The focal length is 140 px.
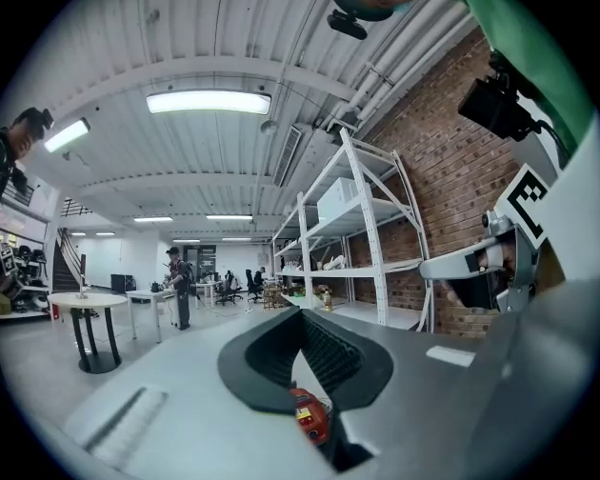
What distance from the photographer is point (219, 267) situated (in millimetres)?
4848

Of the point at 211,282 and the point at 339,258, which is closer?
the point at 339,258

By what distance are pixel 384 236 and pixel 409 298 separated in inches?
25.13

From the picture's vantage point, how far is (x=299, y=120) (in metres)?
1.588

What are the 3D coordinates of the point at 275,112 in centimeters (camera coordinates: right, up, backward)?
(-29.7, 158.3, -143.5)

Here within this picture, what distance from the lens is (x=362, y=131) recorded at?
1.447 metres

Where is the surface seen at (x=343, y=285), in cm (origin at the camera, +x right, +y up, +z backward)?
(61.7, -64.5, -195.5)

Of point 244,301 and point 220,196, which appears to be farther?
point 244,301

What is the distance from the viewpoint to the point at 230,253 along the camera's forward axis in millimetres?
5063

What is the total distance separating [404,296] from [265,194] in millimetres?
3398

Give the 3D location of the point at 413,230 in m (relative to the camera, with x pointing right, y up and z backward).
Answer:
(0.973, 0.078, -1.049)

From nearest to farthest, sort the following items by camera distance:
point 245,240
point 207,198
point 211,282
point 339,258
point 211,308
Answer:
point 339,258
point 207,198
point 211,308
point 211,282
point 245,240

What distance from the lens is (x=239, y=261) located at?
5.131 meters

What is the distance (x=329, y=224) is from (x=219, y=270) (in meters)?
5.005

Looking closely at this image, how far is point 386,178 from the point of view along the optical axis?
1.250 meters

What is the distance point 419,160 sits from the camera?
0.927 meters

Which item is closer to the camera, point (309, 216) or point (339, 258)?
point (339, 258)

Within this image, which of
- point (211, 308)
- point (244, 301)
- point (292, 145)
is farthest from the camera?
point (244, 301)

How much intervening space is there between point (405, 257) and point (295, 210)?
1381 millimetres

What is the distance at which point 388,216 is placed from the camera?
116.7cm

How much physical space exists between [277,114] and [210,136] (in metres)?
0.988

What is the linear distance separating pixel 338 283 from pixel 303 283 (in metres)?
1.118

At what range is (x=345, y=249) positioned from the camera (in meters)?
1.825
